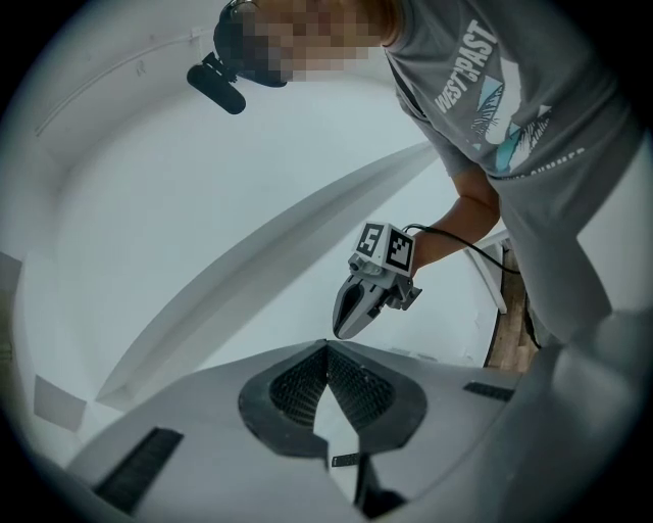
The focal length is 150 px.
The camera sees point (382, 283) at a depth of 238 millimeters.
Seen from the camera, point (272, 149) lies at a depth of 449 millimeters.
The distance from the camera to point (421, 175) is 932 millimeters.
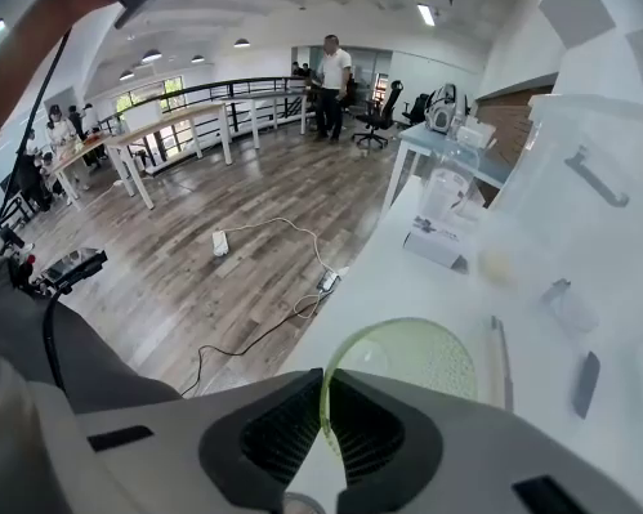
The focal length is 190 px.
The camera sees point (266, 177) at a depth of 2044 millimeters.
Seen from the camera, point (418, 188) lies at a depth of 456 millimeters.
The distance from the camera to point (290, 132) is 3288 millimeters.
